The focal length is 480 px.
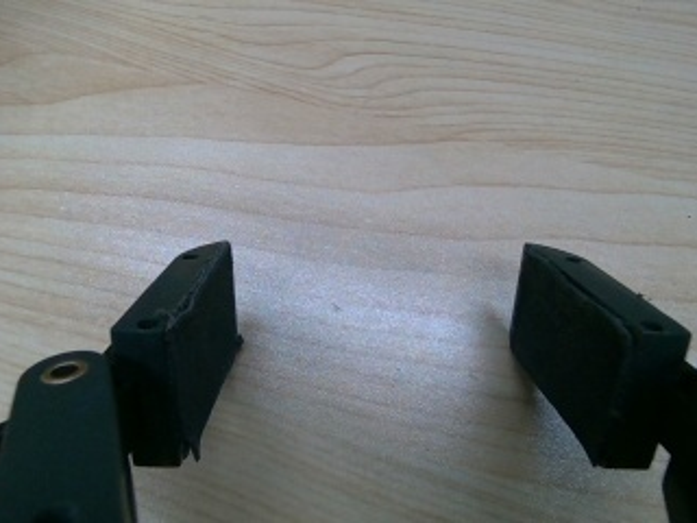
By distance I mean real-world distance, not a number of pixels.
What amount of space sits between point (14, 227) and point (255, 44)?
0.091 metres

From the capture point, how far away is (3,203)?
0.122 metres

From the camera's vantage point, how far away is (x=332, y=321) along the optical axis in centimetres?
10.9

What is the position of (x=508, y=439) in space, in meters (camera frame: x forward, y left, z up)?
(0.098, -0.033, -0.037)

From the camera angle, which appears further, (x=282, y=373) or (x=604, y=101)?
(x=604, y=101)

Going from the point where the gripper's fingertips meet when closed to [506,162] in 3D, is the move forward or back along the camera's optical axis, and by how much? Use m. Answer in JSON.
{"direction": "forward", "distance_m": 0.021}

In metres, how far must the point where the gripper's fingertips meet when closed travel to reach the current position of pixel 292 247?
0.023

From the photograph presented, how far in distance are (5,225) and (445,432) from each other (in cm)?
11.9

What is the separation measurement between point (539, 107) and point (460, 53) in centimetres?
3.2

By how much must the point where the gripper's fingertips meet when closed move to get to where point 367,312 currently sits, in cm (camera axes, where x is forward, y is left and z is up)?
(-0.2, 0.2, -0.5)

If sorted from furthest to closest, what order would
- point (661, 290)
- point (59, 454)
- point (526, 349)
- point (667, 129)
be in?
point (667, 129) > point (661, 290) > point (526, 349) > point (59, 454)

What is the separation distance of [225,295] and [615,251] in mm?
96

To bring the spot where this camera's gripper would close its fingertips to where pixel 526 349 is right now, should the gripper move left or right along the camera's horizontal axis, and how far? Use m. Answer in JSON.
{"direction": "right", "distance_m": 0.029}

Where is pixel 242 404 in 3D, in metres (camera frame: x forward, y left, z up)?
(0.099, 0.022, -0.030)

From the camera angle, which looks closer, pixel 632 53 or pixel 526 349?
pixel 526 349

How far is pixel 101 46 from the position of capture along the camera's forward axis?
152 millimetres

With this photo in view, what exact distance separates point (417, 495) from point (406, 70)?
0.121 metres

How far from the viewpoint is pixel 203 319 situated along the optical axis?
7.6 centimetres

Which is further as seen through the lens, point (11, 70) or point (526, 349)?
point (11, 70)

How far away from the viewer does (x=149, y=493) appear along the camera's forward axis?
9.1 centimetres

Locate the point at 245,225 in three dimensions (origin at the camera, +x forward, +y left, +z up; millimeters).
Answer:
(121, 27, 9)

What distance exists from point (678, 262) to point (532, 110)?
5.8cm

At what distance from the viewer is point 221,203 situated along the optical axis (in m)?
0.124

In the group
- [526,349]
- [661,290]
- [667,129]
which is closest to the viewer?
[526,349]

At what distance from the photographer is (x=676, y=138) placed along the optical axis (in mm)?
139

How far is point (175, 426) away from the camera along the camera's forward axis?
0.221 ft

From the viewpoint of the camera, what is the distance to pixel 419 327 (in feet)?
0.357
